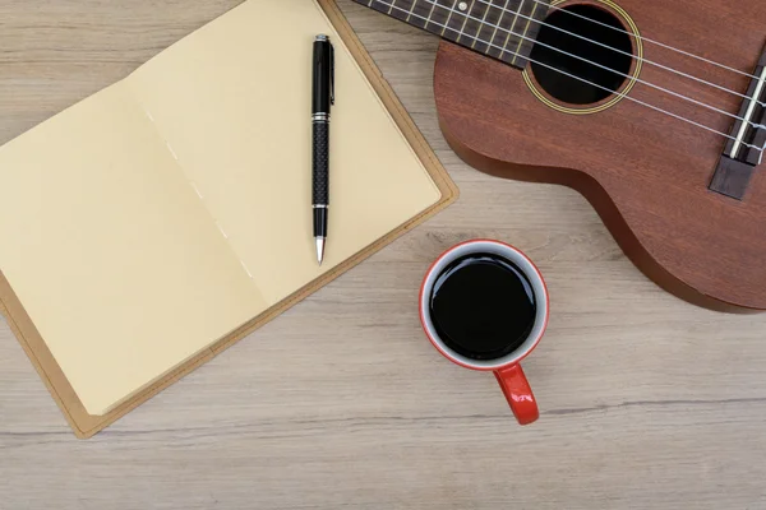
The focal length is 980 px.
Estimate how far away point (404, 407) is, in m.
0.62
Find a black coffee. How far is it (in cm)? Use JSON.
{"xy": [483, 306], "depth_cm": 59.9}
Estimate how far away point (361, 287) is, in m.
0.62
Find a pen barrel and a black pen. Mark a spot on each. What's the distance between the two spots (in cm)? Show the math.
Pen barrel: pixel (321, 163), depth ≈ 60.7 cm
Black pen: pixel (322, 135), depth ≈ 60.6 cm
Difference across the image ≈ 1.7 cm
Depth difference = 60.7 - 60.6 = 0.1 cm
Total distance = sqrt(difference across the image^2 + depth difference^2) = sqrt(1.7^2 + 0.1^2) = 1.7 cm
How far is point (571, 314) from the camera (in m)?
0.62
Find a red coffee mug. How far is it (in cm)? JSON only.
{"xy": [511, 360], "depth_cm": 56.7}
